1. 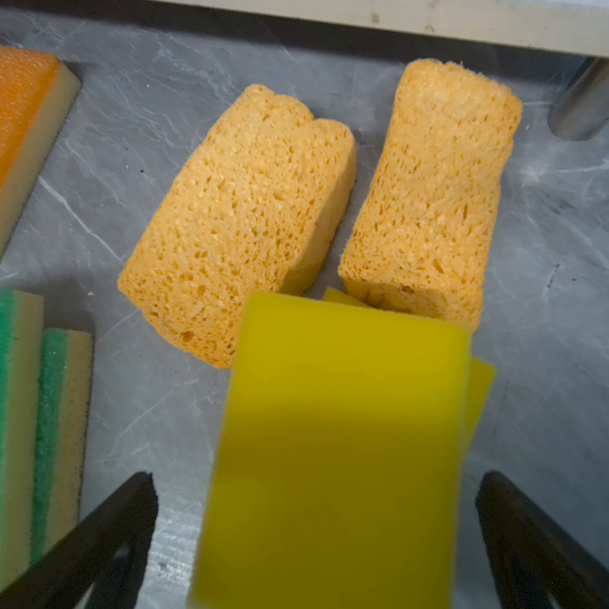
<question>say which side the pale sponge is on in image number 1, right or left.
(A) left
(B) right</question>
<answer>(B)</answer>
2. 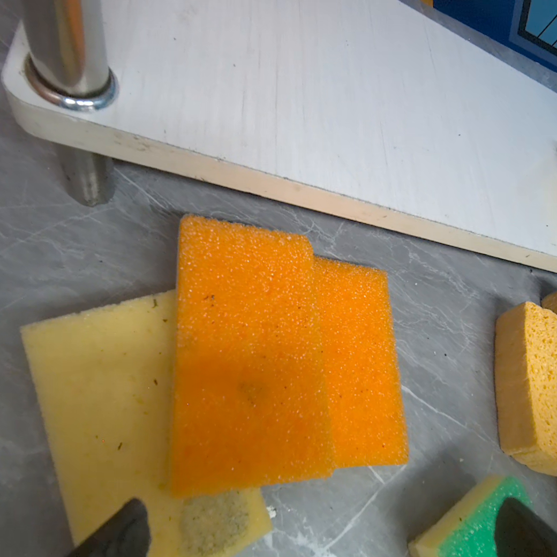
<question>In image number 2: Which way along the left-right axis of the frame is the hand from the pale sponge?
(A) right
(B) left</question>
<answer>(A)</answer>
